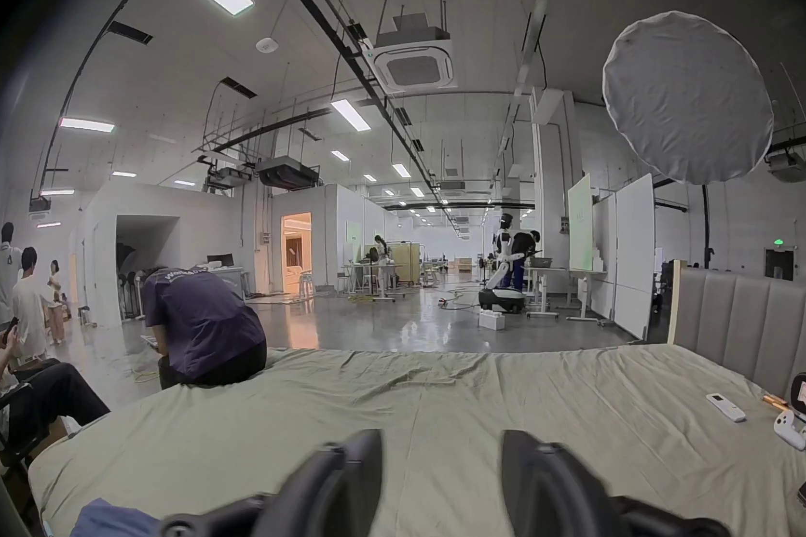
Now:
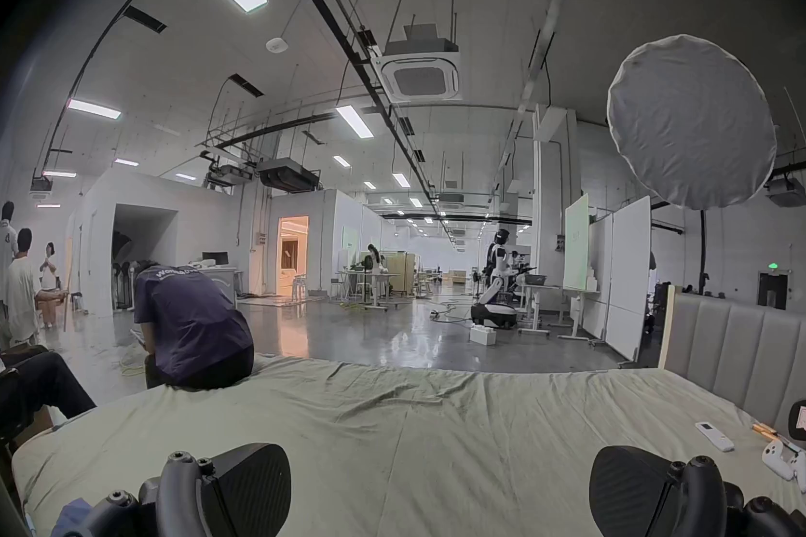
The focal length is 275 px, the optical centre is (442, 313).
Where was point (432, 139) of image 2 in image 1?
[430, 128]
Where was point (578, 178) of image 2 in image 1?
[578, 159]
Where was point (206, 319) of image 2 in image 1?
[218, 316]
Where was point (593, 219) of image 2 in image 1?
[595, 199]
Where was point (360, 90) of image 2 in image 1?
[353, 84]
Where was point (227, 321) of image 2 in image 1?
[239, 317]
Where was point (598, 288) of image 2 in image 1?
[605, 268]
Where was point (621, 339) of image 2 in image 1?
[629, 318]
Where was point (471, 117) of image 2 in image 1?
[468, 104]
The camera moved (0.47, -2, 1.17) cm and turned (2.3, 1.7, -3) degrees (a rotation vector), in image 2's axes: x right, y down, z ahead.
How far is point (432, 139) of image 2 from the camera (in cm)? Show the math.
In image 1: (430, 128)
Lens distortion: too large to triangulate
Estimated depth ≈ 636.5 cm
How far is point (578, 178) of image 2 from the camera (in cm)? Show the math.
In image 1: (578, 159)
Lens distortion: too large to triangulate
Estimated depth ≈ 531.3 cm
